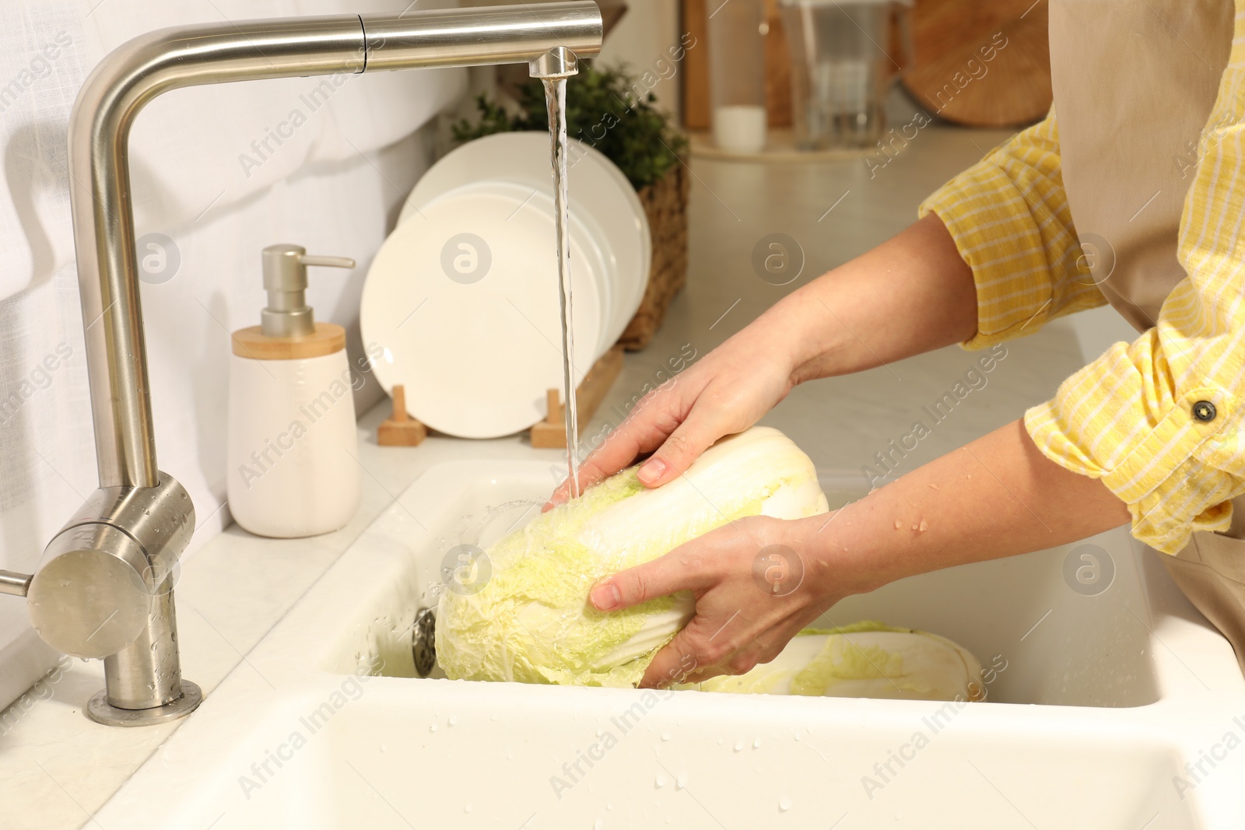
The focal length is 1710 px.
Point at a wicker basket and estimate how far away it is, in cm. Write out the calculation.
Pixel: (664, 254)
Endpoints: (644, 346), (678, 164)
Span in the image = sqrt((678 - 644)^2 + (346 - 164)^2) = 185 px
Actual span ≈ 16.3 cm
Distance from the camera = focal length * actual span / span in the image = 1710 * 16.3 / 185 = 150.7 cm
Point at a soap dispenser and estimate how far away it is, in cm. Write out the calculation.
Pixel: (292, 412)
Endpoints: (289, 245), (294, 537)
Span in the image = sqrt((294 - 289)^2 + (537 - 245)^2) = 292 px
Actual span ≈ 17.2 cm
Distance from the camera = focal length * actual span / span in the image = 1710 * 17.2 / 292 = 100.7 cm
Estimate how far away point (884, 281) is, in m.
1.04
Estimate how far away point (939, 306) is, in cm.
104.2
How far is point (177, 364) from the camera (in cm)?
101.2
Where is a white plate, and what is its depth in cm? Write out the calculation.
Pixel: (477, 309)
Endpoints: (457, 433), (499, 182)
Span in the image = sqrt((499 - 457)^2 + (433 - 182)^2) = 254 px
Actual span ≈ 17.9 cm
Distance from the camera = focal length * actual span / span in the image = 1710 * 17.9 / 254 = 120.5 cm
